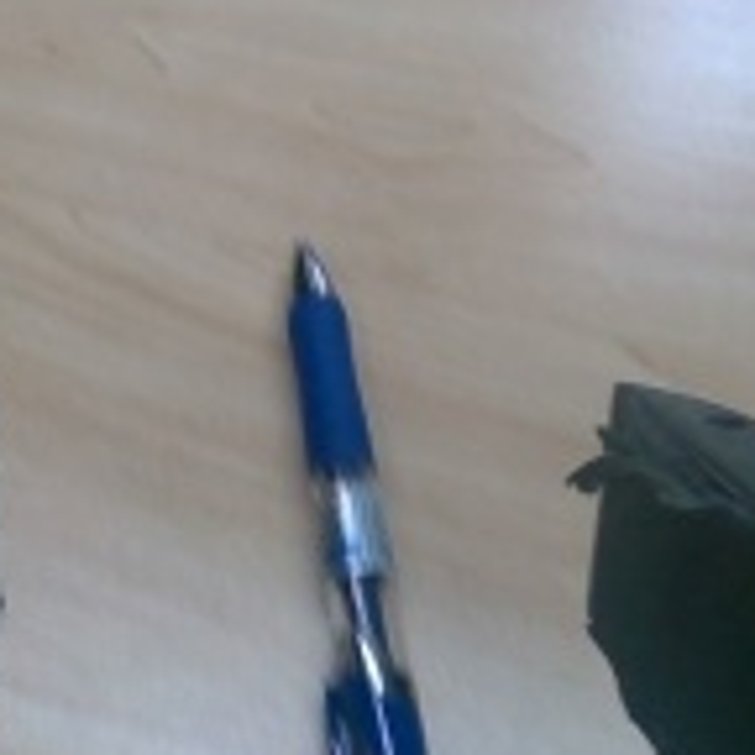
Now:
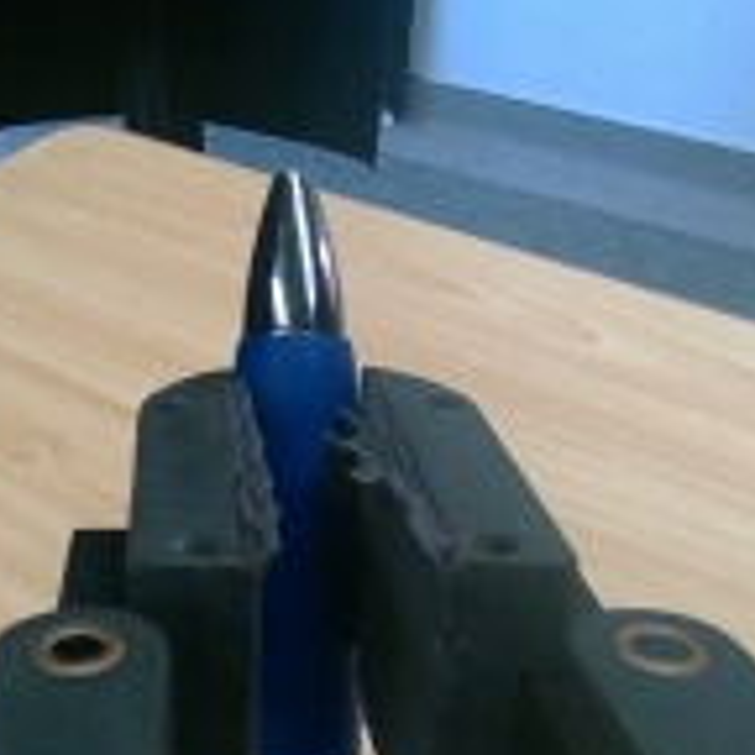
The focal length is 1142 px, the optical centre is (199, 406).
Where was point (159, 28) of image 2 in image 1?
out of view
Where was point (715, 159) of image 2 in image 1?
out of view
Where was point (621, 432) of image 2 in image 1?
out of view
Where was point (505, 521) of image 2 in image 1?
on the gripper
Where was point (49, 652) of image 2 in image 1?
on the gripper
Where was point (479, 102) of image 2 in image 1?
out of view
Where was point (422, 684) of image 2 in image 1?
on the gripper
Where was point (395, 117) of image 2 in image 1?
out of view
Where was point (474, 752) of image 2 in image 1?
on the gripper
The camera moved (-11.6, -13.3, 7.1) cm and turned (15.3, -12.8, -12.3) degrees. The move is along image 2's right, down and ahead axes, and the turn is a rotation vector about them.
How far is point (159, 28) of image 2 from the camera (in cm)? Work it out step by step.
In image 1: out of view, so can't triangulate
Depth by eye ≈ 147.7 cm
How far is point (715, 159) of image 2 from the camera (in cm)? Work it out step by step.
In image 1: out of view, so can't triangulate
Depth by eye ≈ 163.2 cm
